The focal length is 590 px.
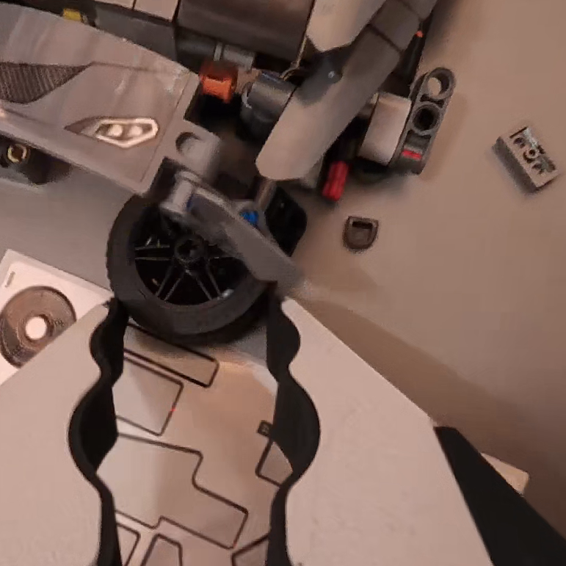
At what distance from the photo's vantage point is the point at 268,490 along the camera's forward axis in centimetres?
14.9

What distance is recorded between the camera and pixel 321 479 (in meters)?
0.08

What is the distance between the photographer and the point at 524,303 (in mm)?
161

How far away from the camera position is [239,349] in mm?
157

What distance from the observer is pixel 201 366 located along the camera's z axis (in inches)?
6.11
